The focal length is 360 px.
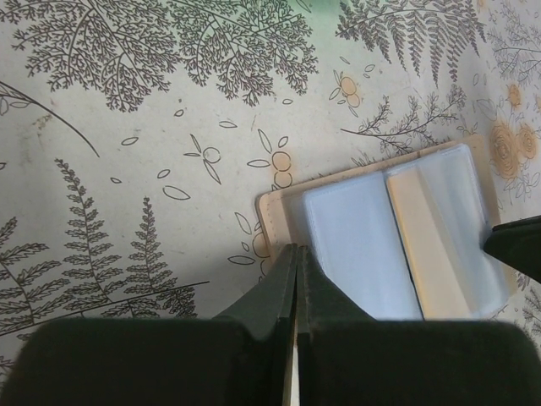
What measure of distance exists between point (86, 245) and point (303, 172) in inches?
3.53

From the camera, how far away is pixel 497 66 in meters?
0.269

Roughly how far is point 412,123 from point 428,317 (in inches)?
4.31

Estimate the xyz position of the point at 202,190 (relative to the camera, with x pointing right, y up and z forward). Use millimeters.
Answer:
(-25, 5, 141)

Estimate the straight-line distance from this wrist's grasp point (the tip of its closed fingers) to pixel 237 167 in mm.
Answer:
43

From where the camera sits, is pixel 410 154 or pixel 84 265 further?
pixel 410 154

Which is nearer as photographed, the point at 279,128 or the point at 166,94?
the point at 166,94

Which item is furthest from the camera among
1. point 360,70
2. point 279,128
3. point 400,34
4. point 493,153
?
point 493,153

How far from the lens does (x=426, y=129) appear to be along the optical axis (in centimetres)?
21.3

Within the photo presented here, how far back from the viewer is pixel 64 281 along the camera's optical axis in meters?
0.116

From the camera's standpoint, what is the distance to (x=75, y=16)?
5.05 inches

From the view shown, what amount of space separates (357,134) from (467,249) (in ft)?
0.305

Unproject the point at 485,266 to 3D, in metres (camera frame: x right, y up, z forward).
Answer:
(0.127, -0.037, 0.203)

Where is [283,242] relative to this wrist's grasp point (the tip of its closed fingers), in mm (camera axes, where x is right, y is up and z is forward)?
(-6, 4, 6)

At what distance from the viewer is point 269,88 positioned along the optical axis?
0.162 metres

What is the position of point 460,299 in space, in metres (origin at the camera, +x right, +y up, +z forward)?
(0.106, -0.053, 0.192)

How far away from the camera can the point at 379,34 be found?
205 millimetres

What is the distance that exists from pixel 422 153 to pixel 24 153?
18.8 centimetres

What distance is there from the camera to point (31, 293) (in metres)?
0.112

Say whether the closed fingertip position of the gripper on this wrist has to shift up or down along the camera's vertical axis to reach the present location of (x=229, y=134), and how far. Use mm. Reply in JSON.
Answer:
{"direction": "up", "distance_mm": 48}

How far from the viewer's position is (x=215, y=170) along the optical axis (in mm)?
145

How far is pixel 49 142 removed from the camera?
12.0 cm

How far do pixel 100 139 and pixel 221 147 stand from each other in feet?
0.140

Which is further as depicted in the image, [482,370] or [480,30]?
[480,30]

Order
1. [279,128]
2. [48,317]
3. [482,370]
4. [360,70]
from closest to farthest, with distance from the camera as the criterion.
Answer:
[482,370], [48,317], [279,128], [360,70]

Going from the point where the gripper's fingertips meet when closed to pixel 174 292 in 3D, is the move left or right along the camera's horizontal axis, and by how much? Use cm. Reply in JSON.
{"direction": "left", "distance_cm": 4.5}

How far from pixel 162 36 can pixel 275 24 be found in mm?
54
